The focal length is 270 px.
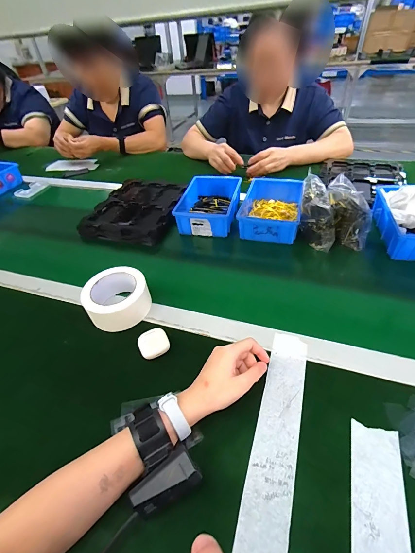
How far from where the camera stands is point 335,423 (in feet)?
1.134

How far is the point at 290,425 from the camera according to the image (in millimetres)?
349

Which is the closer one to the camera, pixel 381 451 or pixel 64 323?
pixel 381 451

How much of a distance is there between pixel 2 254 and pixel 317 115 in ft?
4.594

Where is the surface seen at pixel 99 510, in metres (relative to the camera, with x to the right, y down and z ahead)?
(-0.111, 0.242, 0.283)

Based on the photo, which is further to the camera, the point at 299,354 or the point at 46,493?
the point at 299,354

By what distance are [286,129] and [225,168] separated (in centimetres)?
34.9

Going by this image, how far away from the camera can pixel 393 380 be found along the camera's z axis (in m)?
0.374

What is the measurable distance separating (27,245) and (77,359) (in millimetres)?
949

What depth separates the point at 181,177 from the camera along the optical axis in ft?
3.508

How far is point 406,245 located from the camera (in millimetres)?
527

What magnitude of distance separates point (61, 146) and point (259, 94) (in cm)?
79.0

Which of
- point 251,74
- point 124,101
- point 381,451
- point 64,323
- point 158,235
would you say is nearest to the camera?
point 381,451

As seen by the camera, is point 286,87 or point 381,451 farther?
point 286,87

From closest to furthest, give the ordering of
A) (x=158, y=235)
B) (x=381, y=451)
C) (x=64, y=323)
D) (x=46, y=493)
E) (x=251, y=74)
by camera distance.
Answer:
(x=46, y=493)
(x=381, y=451)
(x=64, y=323)
(x=158, y=235)
(x=251, y=74)

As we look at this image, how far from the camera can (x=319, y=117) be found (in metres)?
1.000

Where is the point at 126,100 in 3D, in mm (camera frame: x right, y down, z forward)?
(-365, -789, 1226)

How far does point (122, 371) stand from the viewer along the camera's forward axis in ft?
1.575

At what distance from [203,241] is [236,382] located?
40.8cm

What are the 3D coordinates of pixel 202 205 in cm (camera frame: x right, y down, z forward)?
(-1.4, -20.1, 77.2)

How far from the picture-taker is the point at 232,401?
1.130 ft

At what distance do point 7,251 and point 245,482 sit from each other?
1.306 meters

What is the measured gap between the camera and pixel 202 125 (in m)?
1.110
